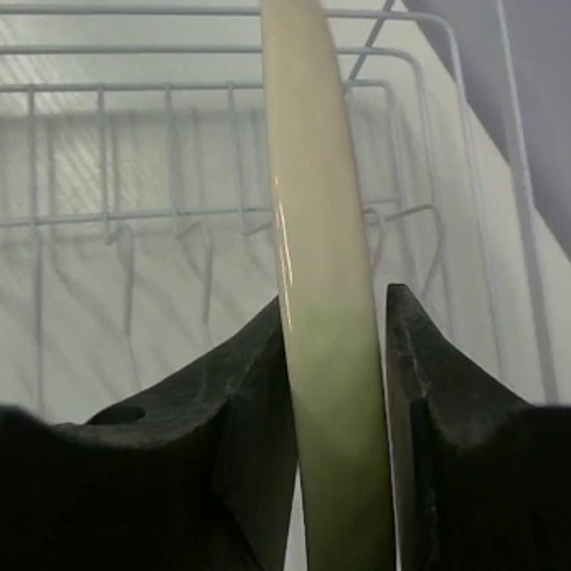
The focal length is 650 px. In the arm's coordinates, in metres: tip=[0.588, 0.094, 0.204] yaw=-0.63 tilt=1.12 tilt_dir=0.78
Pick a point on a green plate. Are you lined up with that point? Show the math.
Green plate: at (317, 154)
Spot straight below the gripper: (251, 328)
Offset right in the picture ≈ -0.017 m (measured parallel to the ground, though from here the point appears right of the landing spot)
Offset up in the picture ≈ 0.020 m
Picture right, in the arm's axes = (cos(yaw), sin(yaw)) = (cos(-0.63), sin(-0.63)) = (0.808, -0.589)
Picture up, in the arm's axes = (-sin(yaw), cos(yaw)) = (0.589, 0.808)
Move = offset right × picture right + offset up × picture up = -0.017 × (0.808, -0.589) + 0.020 × (0.589, 0.808) = (-0.002, 0.026) m
New position = tip + move = (0.588, 0.094) + (-0.002, 0.026) = (0.586, 0.120) m
Length of the move = √((-0.002)² + 0.026²) = 0.026 m
Lined up (within 0.02 m)? 0.026 ≥ 0.02, so no
